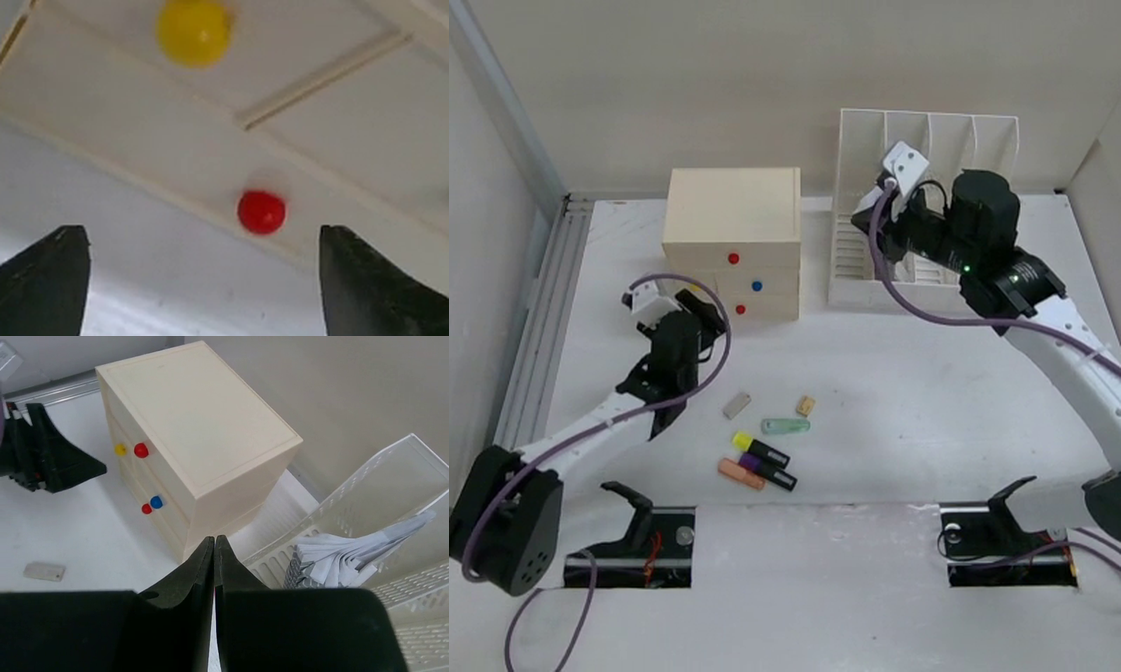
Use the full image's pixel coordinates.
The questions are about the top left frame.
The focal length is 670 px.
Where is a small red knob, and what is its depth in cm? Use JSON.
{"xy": [263, 210], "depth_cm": 25.7}
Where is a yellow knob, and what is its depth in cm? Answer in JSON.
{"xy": [195, 29], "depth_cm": 16.5}
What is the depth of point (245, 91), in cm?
19.7
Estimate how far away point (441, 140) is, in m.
0.191
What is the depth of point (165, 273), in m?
0.279
